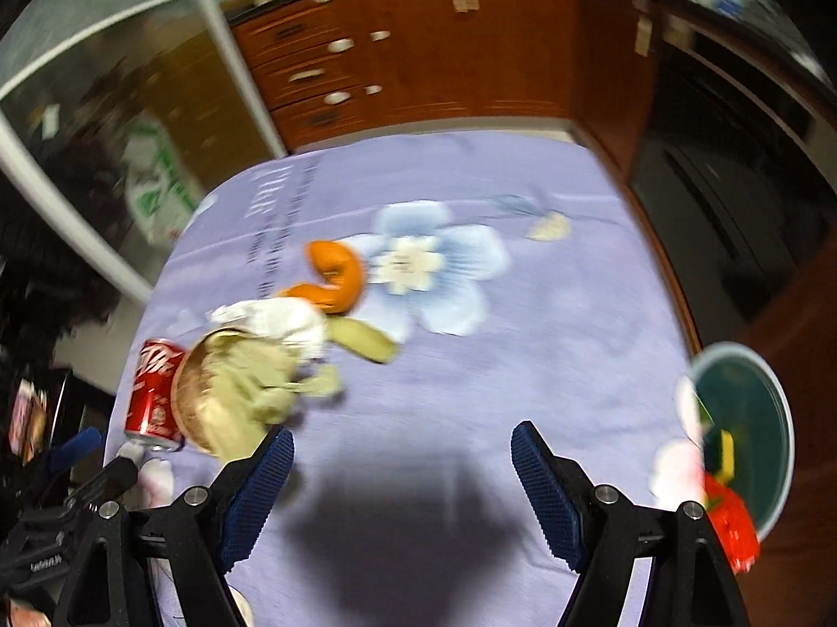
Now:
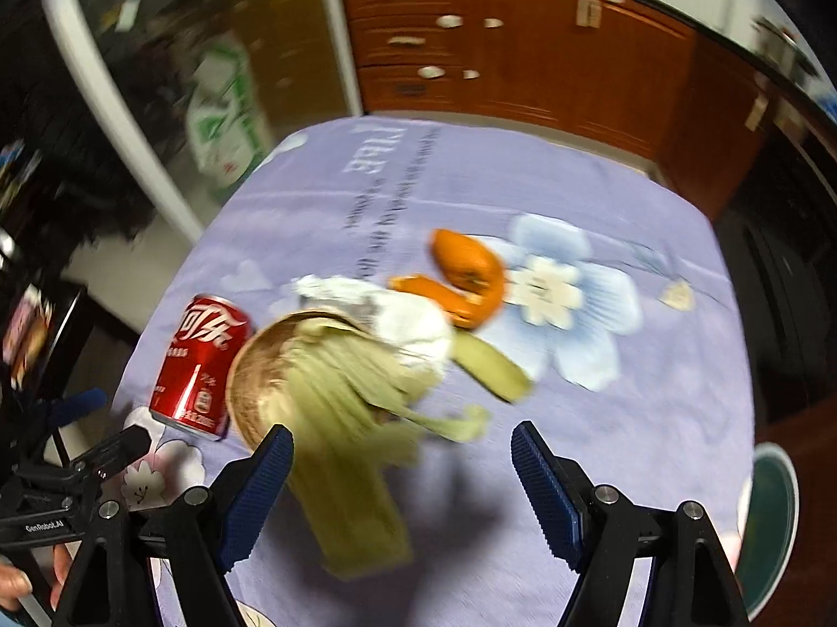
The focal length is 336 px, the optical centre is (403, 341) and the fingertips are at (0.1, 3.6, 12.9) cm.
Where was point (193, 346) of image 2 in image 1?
[146, 378]
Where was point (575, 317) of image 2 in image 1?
[436, 278]
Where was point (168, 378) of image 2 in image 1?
[134, 407]
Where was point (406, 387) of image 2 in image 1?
[285, 368]
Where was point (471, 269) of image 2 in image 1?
[332, 265]
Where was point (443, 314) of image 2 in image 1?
[310, 307]
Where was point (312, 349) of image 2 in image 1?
[224, 359]
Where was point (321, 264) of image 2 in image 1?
[233, 296]
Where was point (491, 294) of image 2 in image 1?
[343, 279]
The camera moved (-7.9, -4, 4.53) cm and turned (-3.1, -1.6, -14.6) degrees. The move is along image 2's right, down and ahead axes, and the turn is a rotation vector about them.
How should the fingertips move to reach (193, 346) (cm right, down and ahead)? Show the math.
Same point in image 1: (146, 378)
Lens distortion: too large to triangulate
Estimated depth ≈ 19.1 cm
Right of the camera ≈ -13.9 cm
Down from the camera ≈ 0.3 cm
Offset = (right, down, depth) - fingertips = (-13.9, 0.3, 19.1) - (0.1, 3.6, 12.9) = (-14.0, -3.3, 6.2) cm
Between the fingers? no
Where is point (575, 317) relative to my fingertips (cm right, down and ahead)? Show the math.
Same point in image 1: (436, 278)
Lens distortion: too large to triangulate
Estimated depth ≈ 22.9 cm
Right of the camera ≈ 13.0 cm
Down from the camera ≈ -1.8 cm
Offset = (right, down, depth) - fingertips = (13.0, -1.8, 22.9) - (0.1, 3.6, 12.9) = (12.9, -5.4, 10.0) cm
Between the fingers? no
